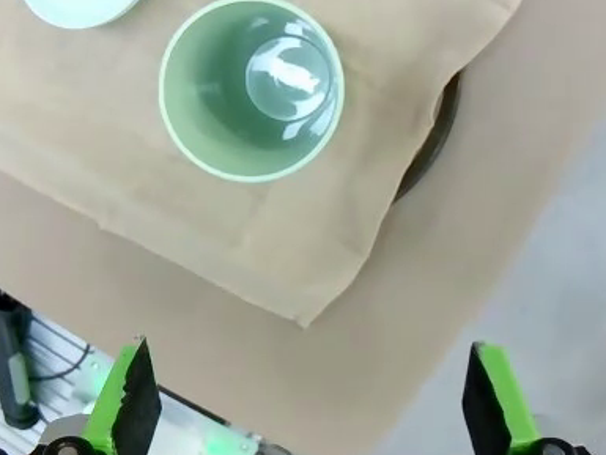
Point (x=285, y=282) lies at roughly 43.2 centimetres from the camera.
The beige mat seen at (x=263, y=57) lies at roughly 40.0 centimetres from the camera.
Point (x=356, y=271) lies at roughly 42.0 centimetres from the camera.
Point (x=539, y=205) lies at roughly 42.2 centimetres from the camera.
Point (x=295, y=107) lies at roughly 40.8 centimetres from the camera.
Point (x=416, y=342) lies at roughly 46.6 centimetres from the camera.
